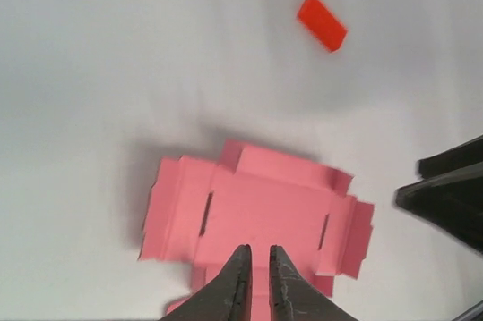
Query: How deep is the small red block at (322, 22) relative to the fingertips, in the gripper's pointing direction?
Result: 27.9 centimeters from the fingertips.
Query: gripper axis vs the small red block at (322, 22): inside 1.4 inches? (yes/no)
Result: No
